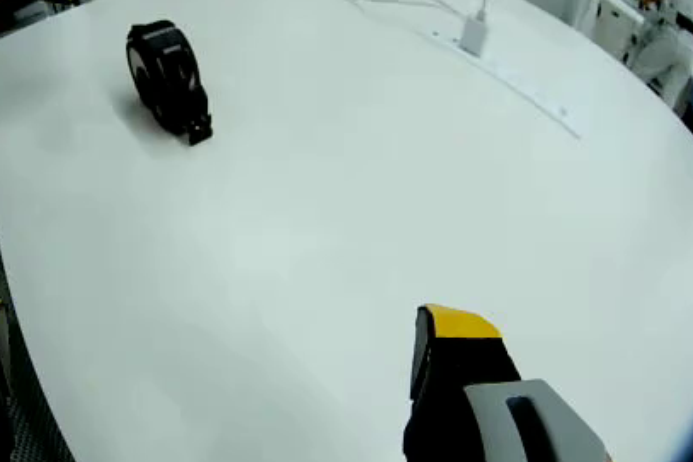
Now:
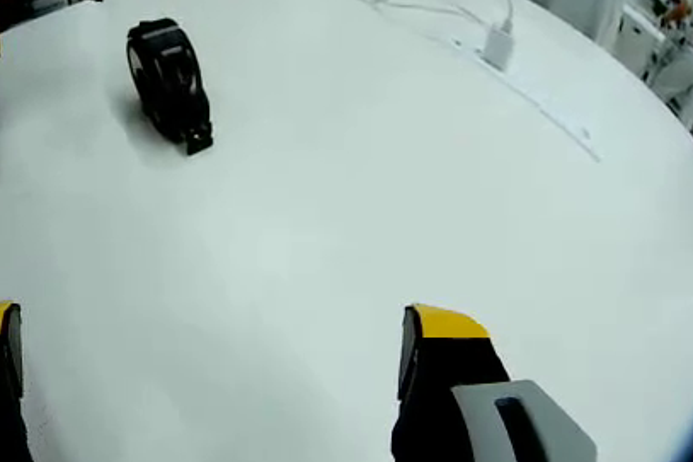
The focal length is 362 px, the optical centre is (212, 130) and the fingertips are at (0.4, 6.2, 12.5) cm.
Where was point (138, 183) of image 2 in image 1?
[140, 179]
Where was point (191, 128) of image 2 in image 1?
[192, 121]
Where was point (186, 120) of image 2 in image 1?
[187, 113]
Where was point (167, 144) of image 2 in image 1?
[169, 136]
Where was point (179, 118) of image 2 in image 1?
[180, 112]
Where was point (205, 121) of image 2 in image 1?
[204, 114]
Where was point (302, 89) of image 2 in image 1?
[293, 82]
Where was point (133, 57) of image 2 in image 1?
[134, 56]
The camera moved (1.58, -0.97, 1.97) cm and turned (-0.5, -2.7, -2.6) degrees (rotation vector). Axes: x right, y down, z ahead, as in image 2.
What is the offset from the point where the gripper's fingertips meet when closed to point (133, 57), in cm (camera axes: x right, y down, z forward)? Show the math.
Match in image 1: (134, 56)
Lens distortion: small
Without the rotation = (134, 56) rotated by (0.5, 2.7, 2.6) degrees = (155, 50)
Disparity in x = 155 − 133 = 22 px
Pixels from centre = 155 − 212 = -57 px
Depth = (focal length × move right − pixels from centre × move ahead) / disparity = (362 × 1.58 − (-57) × 1.97) / 22 = (571.96 − (-112.29)) / 22 = 684.25 / 22 = 31.1 cm
Right of the camera ≈ -7.0 cm
Down from the camera ≈ -6.5 cm
Offset = (right, down, depth) − fingertips = (-7.0, -6.5, 31.1) − (0.4, 6.2, 12.5) = (-7.4, -12.7, 18.6) cm
If I closed now, would that point be between the fingertips? no
